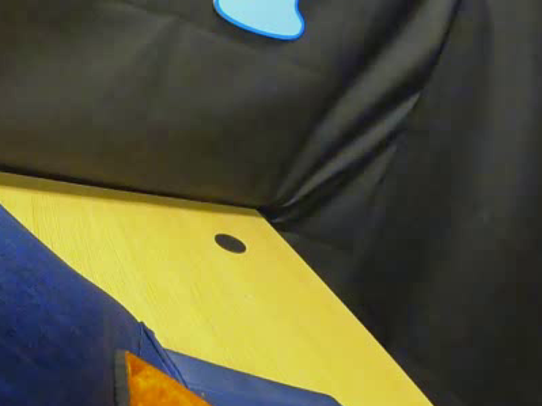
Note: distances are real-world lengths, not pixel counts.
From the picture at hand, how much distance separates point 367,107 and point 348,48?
0.488 feet

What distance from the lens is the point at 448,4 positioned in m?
0.831

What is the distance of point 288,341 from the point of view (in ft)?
1.761

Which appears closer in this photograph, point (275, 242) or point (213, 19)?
point (213, 19)

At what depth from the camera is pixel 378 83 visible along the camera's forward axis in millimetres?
829

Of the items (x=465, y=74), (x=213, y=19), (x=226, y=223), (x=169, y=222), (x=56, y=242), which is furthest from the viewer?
(x=465, y=74)

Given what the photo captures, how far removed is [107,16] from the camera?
48.2 cm

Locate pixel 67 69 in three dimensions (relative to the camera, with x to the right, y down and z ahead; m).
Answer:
(-0.252, -0.196, 0.494)

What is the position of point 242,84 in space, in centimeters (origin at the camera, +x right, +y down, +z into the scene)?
(-3.7, -20.6, 66.3)

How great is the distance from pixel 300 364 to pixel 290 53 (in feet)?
1.694

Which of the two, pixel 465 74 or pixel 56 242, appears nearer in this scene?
pixel 56 242

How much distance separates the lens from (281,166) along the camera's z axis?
32.21 inches

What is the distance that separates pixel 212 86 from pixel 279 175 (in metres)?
0.261

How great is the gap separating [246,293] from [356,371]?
19.7cm

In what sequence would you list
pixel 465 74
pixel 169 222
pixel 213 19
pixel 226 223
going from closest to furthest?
pixel 213 19 → pixel 169 222 → pixel 226 223 → pixel 465 74

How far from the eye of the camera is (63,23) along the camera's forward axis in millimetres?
454

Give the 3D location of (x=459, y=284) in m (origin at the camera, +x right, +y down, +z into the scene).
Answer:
(0.451, 0.208, 0.938)

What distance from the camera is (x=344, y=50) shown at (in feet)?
2.438

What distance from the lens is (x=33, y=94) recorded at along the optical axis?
48.6cm

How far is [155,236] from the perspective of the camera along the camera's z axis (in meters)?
0.609

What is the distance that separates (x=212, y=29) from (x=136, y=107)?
0.171m

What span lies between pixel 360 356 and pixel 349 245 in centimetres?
51.8

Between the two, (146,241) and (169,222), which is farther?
(169,222)
